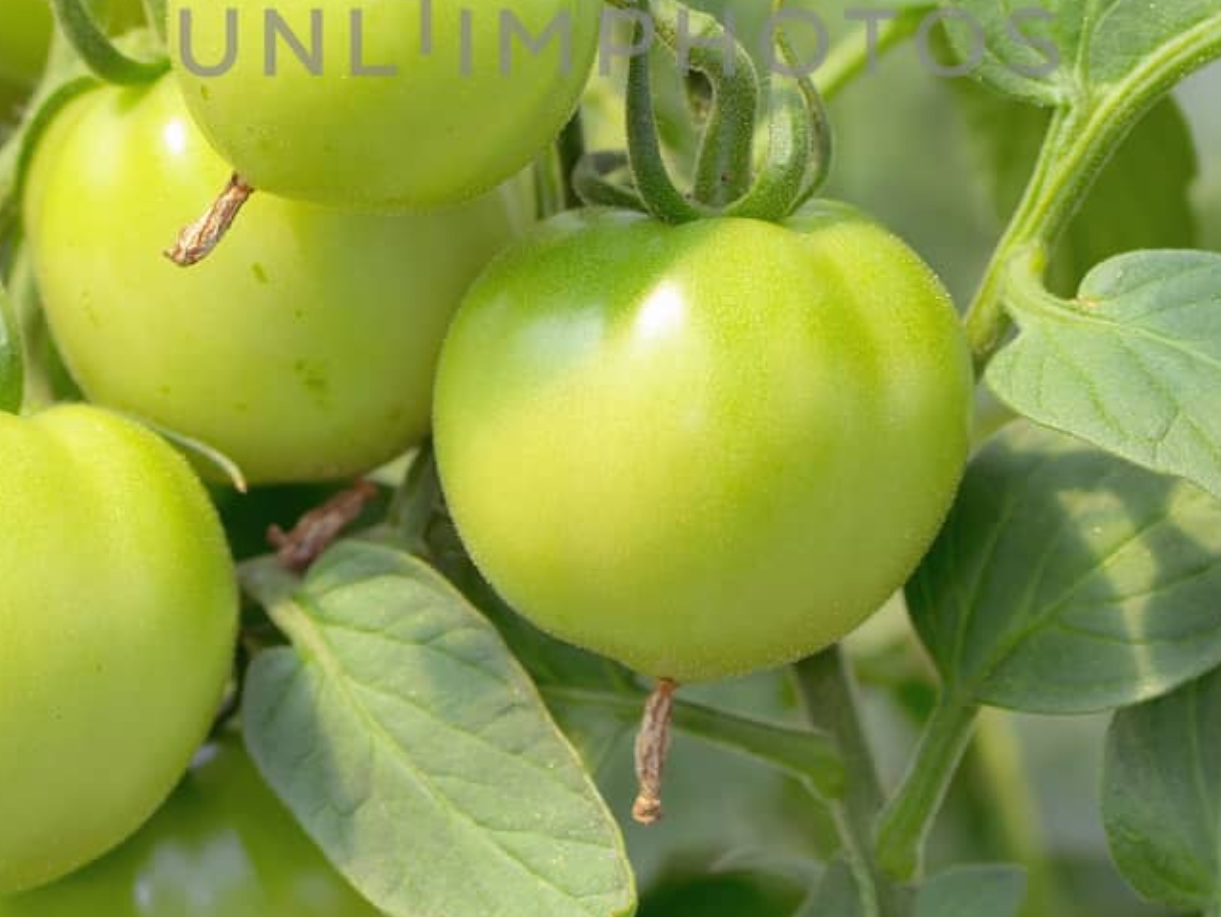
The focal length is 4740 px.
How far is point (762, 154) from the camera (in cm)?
52.0
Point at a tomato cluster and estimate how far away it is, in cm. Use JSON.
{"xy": [282, 355], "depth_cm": 53.9}
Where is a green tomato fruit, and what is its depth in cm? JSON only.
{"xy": [701, 431], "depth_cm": 50.2}
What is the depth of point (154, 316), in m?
0.541
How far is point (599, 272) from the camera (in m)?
0.513
